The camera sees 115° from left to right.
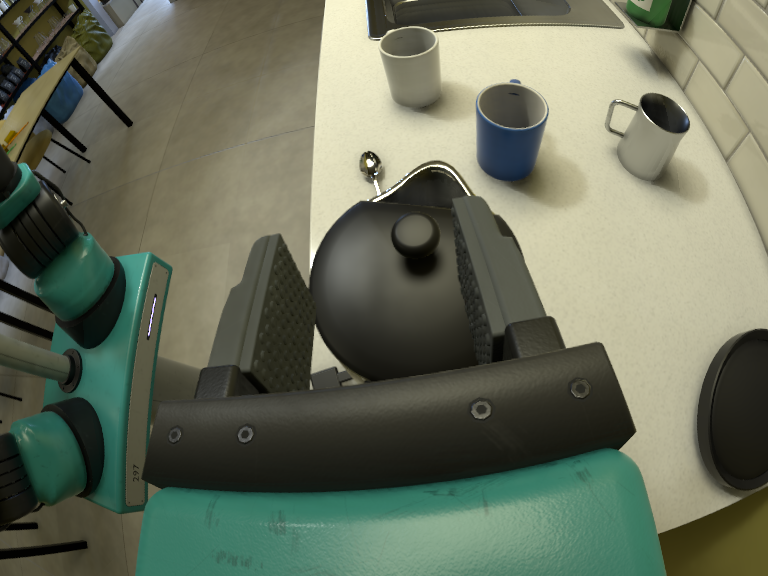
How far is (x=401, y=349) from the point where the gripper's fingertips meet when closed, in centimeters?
6.6

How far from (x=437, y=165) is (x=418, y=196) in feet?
0.083

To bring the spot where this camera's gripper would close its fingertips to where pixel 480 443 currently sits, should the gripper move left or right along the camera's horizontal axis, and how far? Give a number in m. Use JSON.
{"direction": "right", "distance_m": 0.018}

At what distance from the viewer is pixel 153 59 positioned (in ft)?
8.399

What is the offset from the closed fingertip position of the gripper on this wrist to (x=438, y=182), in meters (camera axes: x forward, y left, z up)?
(0.105, -0.037, 0.057)

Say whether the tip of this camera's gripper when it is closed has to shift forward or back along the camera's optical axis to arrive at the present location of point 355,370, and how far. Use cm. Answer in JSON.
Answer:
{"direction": "forward", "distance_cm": 5.6}

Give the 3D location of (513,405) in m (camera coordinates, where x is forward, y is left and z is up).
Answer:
(0.060, -0.022, -0.020)

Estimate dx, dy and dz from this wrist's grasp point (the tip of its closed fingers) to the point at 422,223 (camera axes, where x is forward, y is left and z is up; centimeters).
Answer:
(5.0, -2.1, 2.0)

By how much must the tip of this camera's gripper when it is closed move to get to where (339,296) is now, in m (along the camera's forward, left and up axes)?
(0.067, 0.020, -0.015)

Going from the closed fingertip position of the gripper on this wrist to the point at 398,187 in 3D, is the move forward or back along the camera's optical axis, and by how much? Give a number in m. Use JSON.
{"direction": "forward", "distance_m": 0.097}

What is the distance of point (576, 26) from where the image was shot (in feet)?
1.752

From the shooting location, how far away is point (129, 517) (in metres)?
1.233

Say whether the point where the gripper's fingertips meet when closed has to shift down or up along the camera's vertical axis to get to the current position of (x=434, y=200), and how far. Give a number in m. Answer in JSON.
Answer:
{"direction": "up", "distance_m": 0.047}

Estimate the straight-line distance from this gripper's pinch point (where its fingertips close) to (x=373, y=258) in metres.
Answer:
0.069

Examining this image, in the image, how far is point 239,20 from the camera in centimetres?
245.5

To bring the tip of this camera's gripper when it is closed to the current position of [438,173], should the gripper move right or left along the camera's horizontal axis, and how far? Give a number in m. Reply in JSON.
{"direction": "right", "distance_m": 0.037}

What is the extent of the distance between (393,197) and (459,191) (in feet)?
0.134

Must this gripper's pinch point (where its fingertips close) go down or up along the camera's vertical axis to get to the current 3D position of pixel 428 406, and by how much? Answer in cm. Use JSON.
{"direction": "down", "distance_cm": 3.1}

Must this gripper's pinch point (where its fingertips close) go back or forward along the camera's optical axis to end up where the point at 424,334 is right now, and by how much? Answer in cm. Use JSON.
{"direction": "forward", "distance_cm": 5.1}

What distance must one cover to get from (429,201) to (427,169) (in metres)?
0.024
